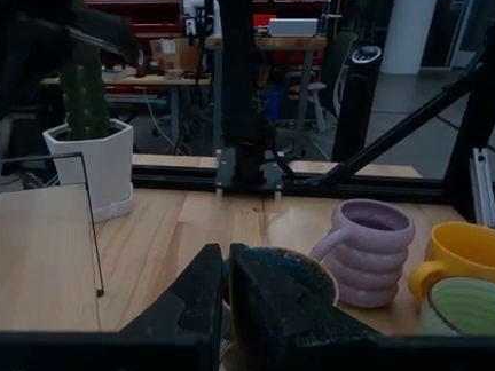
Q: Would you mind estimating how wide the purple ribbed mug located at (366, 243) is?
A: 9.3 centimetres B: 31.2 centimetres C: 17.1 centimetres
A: A
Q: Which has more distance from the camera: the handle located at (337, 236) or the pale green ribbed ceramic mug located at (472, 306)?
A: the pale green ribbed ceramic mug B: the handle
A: B
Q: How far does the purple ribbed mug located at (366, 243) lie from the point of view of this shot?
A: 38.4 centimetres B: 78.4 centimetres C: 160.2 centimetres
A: A
